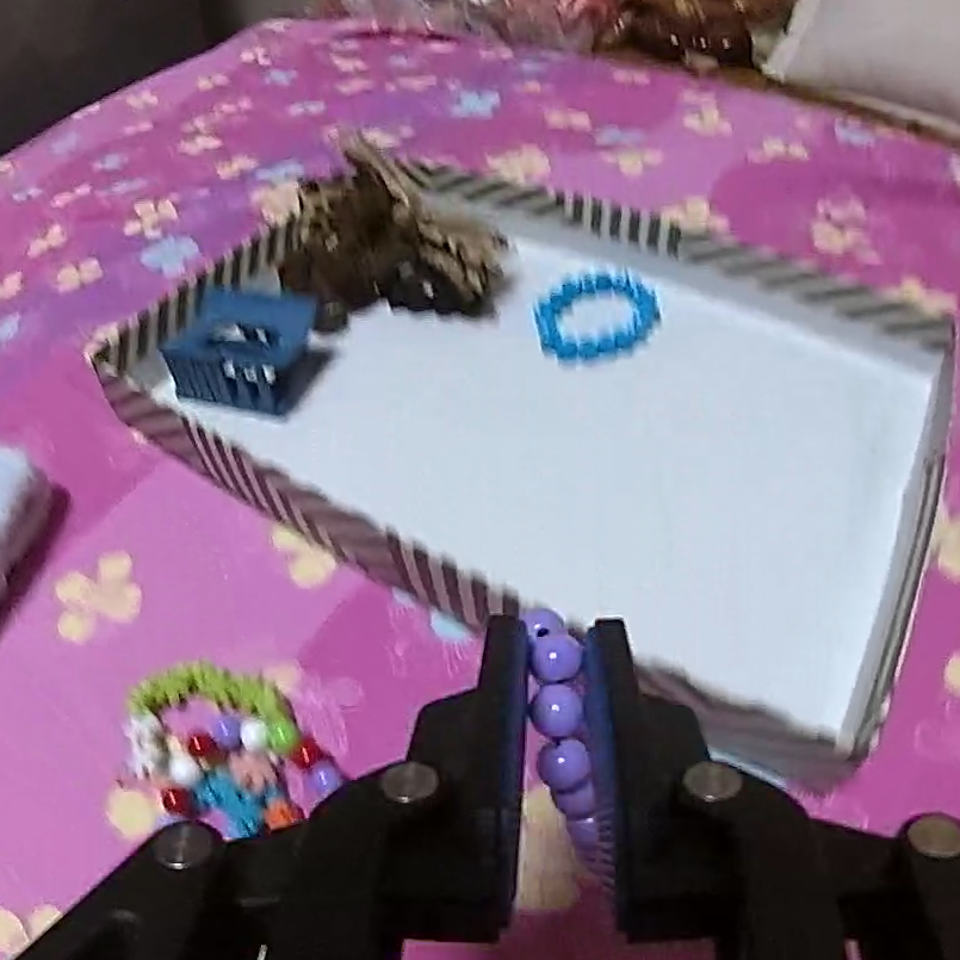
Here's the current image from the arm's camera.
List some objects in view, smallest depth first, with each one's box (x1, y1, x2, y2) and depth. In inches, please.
white striped tray: [91, 165, 954, 785]; 6.9 in
colorful beaded bracelet: [125, 662, 345, 838]; 7.3 in
blue beaded bracelet: [535, 271, 661, 363]; 13.8 in

